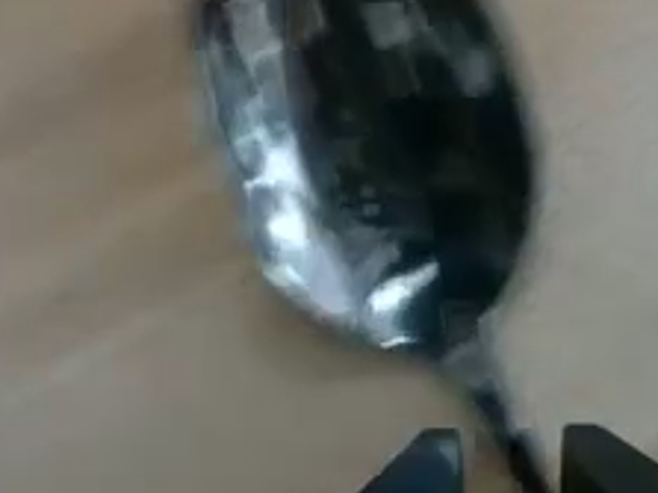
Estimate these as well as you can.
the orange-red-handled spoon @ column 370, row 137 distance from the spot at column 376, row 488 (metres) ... 0.04
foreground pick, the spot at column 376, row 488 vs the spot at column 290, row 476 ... spot at column 376, row 488
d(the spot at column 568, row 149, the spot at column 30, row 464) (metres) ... 0.08
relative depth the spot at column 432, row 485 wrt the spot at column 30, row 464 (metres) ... -0.03
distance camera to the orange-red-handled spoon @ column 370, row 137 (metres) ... 0.11
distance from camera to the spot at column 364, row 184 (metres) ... 0.11
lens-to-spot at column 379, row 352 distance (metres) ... 0.12
